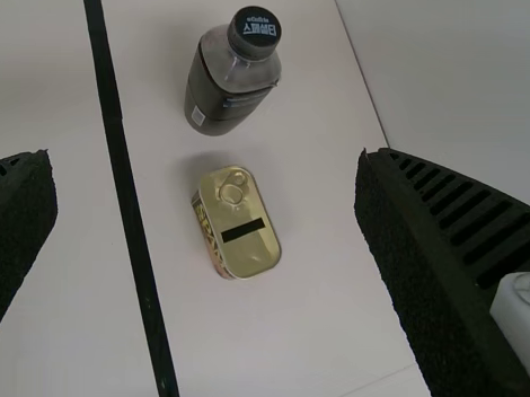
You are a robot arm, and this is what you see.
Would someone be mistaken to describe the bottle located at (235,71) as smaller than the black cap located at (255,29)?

yes

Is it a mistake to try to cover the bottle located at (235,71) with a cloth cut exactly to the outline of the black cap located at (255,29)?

yes

